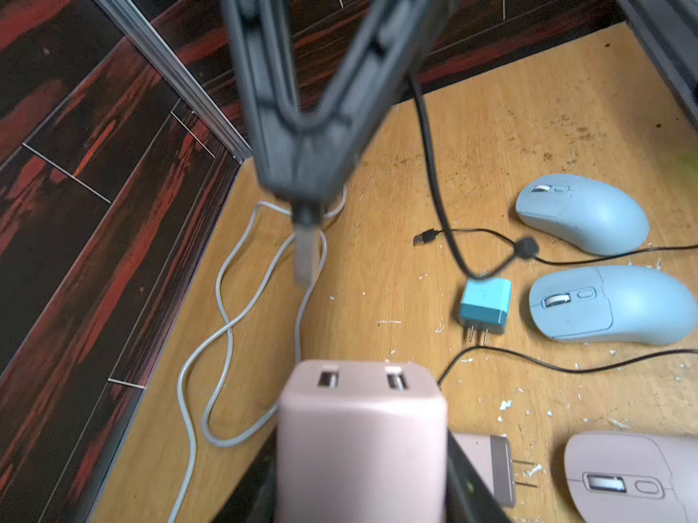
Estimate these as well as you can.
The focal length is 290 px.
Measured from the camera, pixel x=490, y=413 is 24.8 cm away.
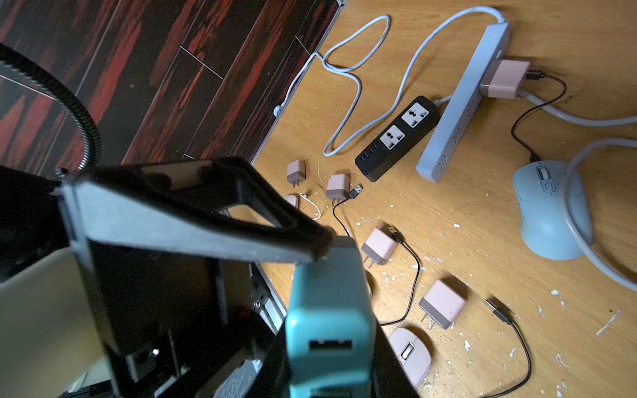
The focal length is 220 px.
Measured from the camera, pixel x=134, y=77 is 51.0 cm away.
